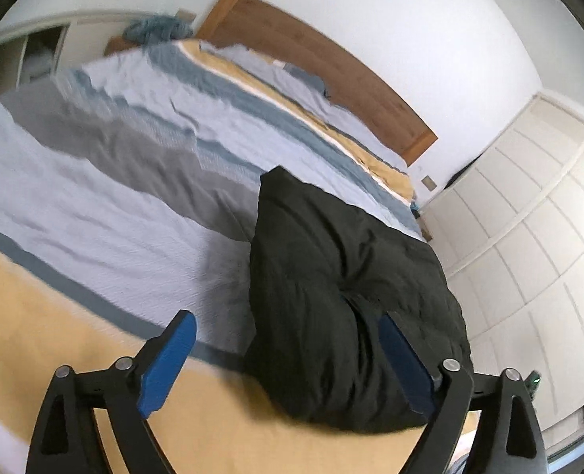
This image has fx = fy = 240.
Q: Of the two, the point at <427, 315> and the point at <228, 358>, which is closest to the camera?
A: point at <228, 358>
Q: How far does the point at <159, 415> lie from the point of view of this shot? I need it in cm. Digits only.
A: 16
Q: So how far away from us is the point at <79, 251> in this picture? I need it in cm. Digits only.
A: 21
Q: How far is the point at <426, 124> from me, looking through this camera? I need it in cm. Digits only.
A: 153
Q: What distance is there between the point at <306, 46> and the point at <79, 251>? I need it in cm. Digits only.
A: 165
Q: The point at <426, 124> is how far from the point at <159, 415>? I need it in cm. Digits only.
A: 207
